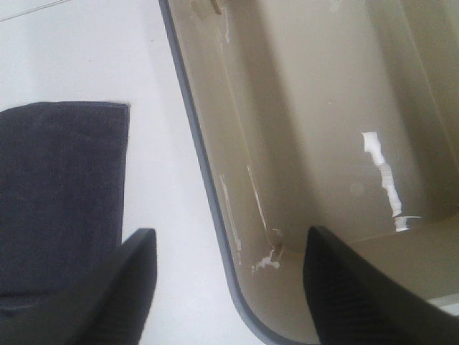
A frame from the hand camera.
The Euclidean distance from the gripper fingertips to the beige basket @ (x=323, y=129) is 30.0 cm.
